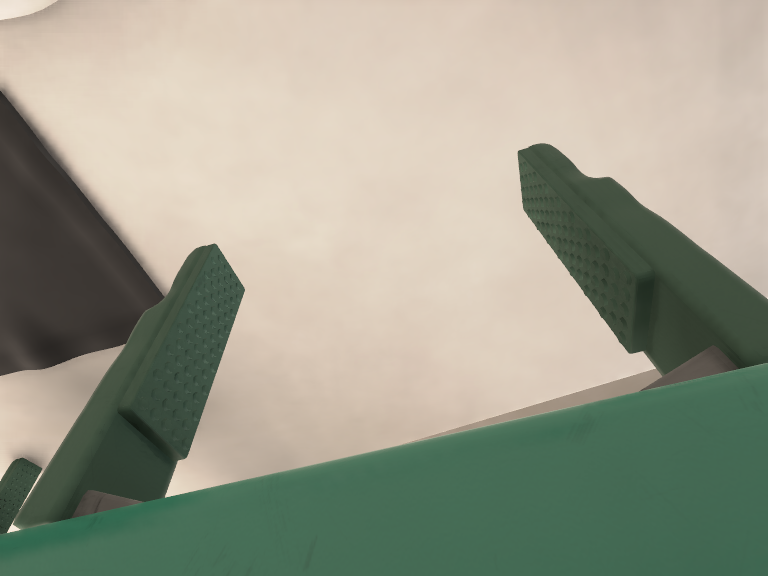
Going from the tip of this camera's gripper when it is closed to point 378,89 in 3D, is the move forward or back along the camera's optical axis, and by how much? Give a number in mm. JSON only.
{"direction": "forward", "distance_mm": 60}

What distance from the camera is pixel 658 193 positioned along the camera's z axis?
0.840 ft

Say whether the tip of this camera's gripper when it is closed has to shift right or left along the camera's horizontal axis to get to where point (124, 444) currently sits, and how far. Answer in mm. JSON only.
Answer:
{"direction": "left", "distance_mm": 51}

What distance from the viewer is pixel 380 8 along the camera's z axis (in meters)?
0.185

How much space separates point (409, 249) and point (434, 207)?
32 mm

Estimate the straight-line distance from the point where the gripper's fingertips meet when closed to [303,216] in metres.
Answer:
0.109

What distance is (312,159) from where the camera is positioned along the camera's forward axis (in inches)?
8.79

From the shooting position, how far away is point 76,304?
0.262 m

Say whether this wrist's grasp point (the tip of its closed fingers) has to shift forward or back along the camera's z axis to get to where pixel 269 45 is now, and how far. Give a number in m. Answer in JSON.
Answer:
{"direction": "forward", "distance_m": 0.045}

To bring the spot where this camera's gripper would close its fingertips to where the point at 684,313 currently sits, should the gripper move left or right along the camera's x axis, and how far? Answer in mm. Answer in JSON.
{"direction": "right", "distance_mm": 56}

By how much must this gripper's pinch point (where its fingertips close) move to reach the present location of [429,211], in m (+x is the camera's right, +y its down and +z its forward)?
(0.032, -0.024, 0.105)

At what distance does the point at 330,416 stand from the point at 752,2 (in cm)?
37.2

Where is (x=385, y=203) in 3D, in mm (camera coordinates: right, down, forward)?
(1, -49, 243)

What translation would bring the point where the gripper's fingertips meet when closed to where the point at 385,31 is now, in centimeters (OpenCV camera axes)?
(0.6, -9.6, 4.6)

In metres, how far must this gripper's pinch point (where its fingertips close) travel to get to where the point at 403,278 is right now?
0.136

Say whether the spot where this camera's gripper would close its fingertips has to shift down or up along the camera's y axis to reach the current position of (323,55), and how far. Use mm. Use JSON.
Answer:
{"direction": "up", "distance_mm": 87}

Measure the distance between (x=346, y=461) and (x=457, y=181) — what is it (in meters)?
0.211

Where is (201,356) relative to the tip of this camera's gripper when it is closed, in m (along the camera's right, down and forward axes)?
(-0.047, 0.041, -0.025)

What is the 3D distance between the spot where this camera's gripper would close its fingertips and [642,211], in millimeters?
82

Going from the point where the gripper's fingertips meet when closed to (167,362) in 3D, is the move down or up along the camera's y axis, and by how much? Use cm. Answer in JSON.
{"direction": "down", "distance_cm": 4.0}
